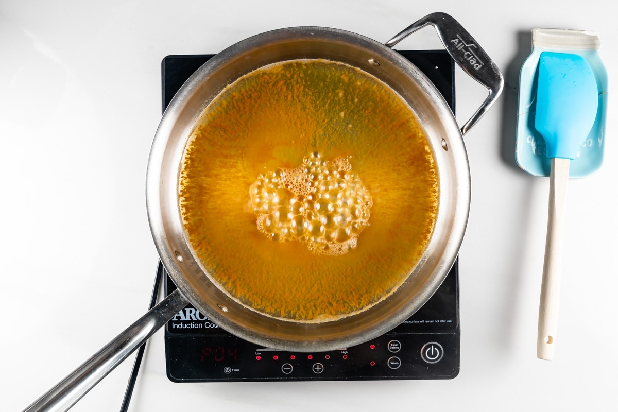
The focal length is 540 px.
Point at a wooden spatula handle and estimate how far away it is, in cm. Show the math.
Position in the image: (553, 259)
Opposite edges: (546, 358), (560, 159)
Size in pixels = sqrt((560 - 546)**2 + (358 - 159)**2) = 199 px
Physical size ~ 21.0 cm
Depth = focal length * physical size / size in pixels = 540 * 21.0 / 199 = 57.0 cm
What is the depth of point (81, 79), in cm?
61.1
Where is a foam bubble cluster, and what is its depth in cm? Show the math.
Position in the image: (313, 205)
Opposite edges: (251, 198), (368, 211)
Size in pixels = sqrt((368 - 251)**2 + (211 - 198)**2) = 118 px
Physical size ~ 11.2 cm
Depth = focal length * physical size / size in pixels = 540 * 11.2 / 118 = 51.3 cm
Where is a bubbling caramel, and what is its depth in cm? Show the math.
Position in the image: (308, 191)
Opposite edges: (294, 61), (321, 321)
Size in pixels = sqrt((321 - 294)**2 + (321 - 61)**2) = 261 px
Physical size ~ 24.5 cm
Depth = focal length * physical size / size in pixels = 540 * 24.5 / 261 = 50.7 cm
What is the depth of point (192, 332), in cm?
56.6
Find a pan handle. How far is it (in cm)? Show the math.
Position in the image: (462, 57)
Opposite edges: (425, 16), (497, 98)
Size in pixels = sqrt((497 - 425)**2 + (98 - 16)**2) = 109 px
Physical size ~ 10.0 cm
Depth = focal length * physical size / size in pixels = 540 * 10.0 / 109 = 49.5 cm
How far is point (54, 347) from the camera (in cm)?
62.3
